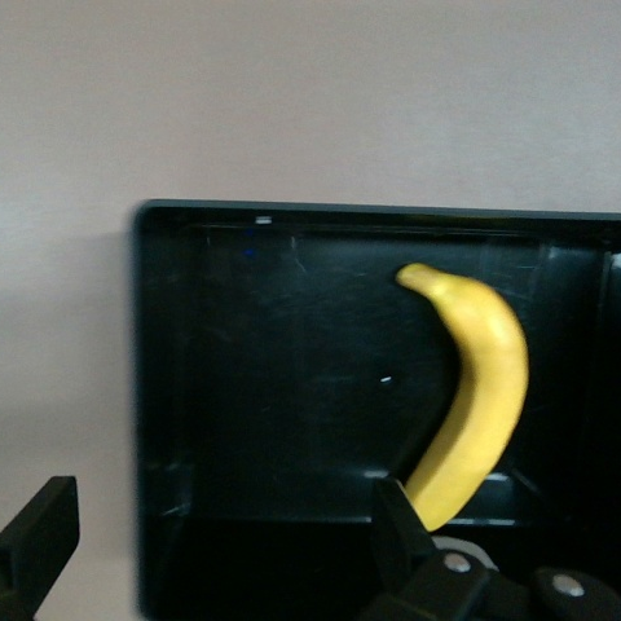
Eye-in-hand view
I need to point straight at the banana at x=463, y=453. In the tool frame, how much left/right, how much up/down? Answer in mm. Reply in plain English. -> The sideways and vertical offset from the gripper's axis to the banana at x=463, y=453 is 148 millimeters right and 44 millimeters down.
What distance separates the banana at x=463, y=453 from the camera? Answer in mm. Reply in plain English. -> The z-distance from the camera to the banana at x=463, y=453 is 332 millimeters.
